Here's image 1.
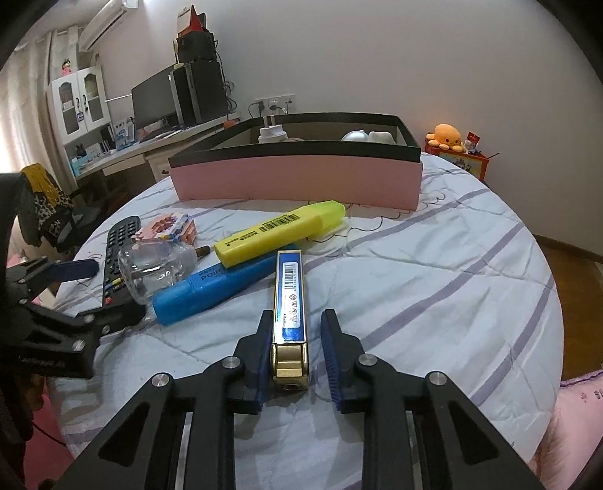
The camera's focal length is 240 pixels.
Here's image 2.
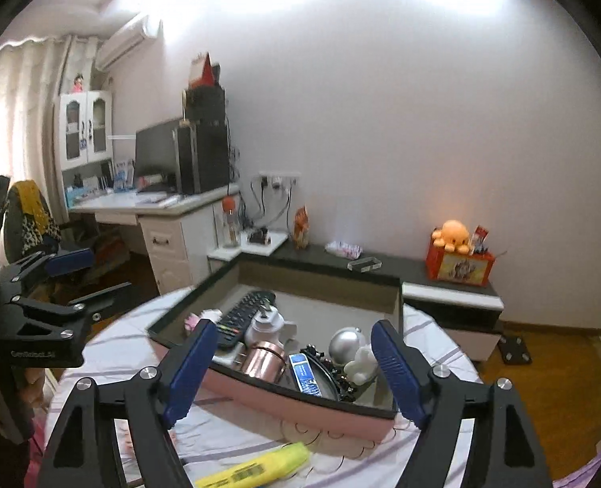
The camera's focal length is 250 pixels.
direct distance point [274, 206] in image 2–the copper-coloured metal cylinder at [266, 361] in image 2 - 122.8 centimetres
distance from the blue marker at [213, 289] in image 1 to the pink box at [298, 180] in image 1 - 13.3 centimetres
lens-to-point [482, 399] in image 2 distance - 5.4 centimetres
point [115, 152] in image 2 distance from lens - 170.1 centimetres
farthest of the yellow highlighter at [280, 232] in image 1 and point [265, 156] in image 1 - Point [265, 156] in image 1
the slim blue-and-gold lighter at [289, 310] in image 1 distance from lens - 10.7 centimetres
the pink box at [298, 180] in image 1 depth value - 21.8 centimetres
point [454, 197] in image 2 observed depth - 107.7 centimetres
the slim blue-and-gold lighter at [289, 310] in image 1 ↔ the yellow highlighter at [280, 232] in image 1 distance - 6.1 centimetres
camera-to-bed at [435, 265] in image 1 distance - 13.8 centimetres
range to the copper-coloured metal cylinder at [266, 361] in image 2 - 22.9 centimetres
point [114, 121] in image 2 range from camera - 158.8 centimetres
